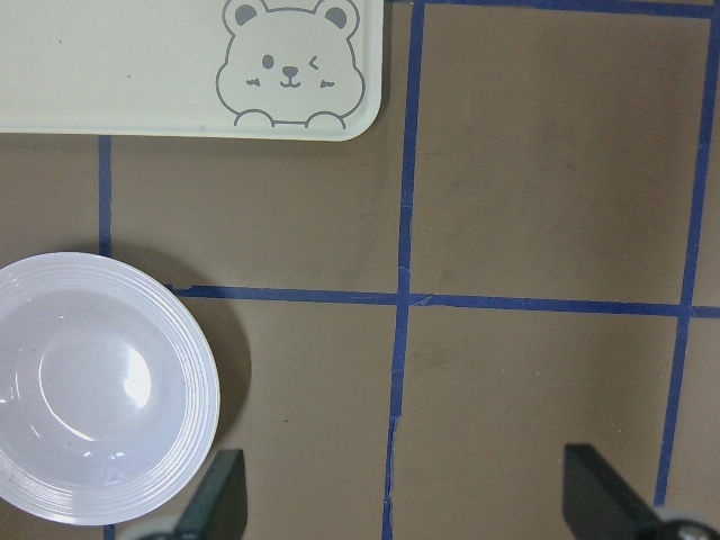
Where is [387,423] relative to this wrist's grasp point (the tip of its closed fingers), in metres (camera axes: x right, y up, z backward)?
(0.010, -0.074, -0.290)

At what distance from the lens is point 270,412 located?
448 mm

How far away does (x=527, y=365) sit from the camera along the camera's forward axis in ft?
1.46

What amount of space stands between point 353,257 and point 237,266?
96 mm

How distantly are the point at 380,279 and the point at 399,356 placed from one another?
0.07 metres

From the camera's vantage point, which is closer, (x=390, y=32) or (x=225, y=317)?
(x=390, y=32)

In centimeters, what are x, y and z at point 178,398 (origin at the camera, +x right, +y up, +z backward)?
(-14.9, -10.4, -42.3)

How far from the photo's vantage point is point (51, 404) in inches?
17.25

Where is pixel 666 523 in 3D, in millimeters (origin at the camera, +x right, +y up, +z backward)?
(62, -52, -106)

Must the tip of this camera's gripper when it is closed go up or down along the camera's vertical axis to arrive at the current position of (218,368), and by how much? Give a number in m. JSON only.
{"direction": "down", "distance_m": 0.026}

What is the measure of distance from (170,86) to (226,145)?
0.204 ft

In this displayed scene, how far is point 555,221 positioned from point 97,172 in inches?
14.68

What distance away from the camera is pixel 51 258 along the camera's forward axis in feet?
1.30

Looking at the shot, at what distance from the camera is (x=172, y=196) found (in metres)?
0.42

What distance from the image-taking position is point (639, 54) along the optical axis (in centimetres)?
41.0

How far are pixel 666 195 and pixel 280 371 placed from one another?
1.148ft

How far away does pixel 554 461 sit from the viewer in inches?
17.94

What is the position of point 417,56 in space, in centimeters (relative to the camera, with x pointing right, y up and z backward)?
(4.3, 16.7, -41.0)

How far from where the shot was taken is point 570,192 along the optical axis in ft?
1.39

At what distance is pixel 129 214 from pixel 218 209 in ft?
0.24

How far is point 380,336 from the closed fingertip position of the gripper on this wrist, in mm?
280

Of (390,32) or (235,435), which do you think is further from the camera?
(235,435)

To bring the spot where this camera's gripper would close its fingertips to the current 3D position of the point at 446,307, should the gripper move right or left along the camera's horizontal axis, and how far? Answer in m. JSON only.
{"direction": "right", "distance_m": 0.058}

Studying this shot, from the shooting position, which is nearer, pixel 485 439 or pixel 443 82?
pixel 443 82

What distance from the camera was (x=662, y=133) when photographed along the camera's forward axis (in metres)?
0.42
